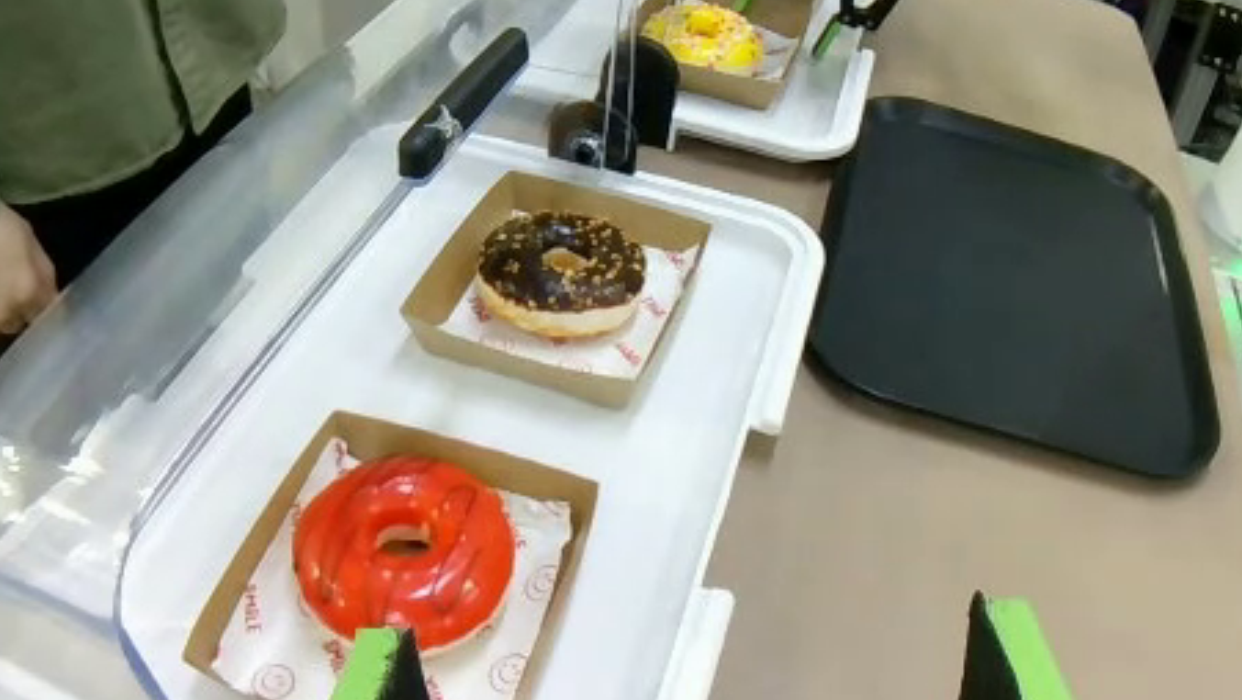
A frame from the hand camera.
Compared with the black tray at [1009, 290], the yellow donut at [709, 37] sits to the left in the photo.
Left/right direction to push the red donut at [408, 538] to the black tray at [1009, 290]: right.
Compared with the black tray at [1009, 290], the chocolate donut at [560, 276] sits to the left in the photo.
